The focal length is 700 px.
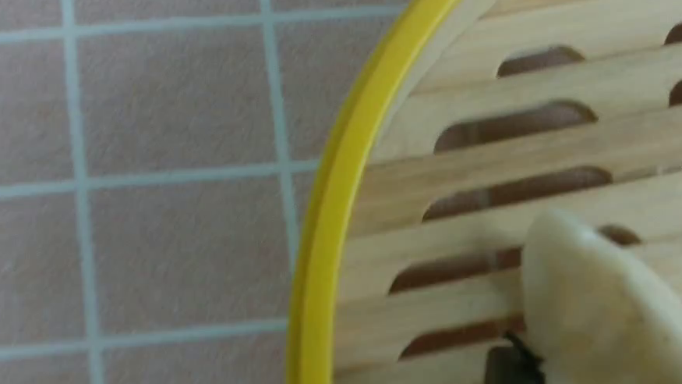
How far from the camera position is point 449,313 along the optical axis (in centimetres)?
14.0

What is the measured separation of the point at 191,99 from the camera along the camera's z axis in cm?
17.6

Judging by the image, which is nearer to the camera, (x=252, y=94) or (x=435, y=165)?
(x=435, y=165)

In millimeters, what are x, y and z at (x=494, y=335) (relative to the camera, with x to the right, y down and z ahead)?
(31, 29, 140)

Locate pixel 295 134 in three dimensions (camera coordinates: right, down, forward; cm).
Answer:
(-1.1, -1.4, 17.5)

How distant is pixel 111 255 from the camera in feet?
0.554

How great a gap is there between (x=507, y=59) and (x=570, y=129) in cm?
2.0

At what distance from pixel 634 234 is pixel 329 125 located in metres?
0.076

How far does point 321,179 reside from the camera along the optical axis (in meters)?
0.109

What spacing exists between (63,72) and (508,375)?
0.131m

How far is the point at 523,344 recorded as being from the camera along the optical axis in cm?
13.6

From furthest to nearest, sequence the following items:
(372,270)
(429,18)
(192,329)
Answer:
(192,329) → (372,270) → (429,18)

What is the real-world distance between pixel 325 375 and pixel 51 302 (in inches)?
3.61

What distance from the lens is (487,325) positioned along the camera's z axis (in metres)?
0.140

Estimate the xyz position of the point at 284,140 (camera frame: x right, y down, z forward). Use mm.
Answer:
(-14, -13, 175)

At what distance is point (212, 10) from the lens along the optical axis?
18.1cm

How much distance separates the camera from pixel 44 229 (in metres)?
0.170

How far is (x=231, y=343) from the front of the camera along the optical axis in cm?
16.5

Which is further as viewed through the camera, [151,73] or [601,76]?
[151,73]

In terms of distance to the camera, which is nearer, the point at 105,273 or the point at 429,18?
the point at 429,18

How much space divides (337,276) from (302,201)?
0.069 metres

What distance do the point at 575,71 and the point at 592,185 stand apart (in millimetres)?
25

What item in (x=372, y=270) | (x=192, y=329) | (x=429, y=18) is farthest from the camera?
(x=192, y=329)
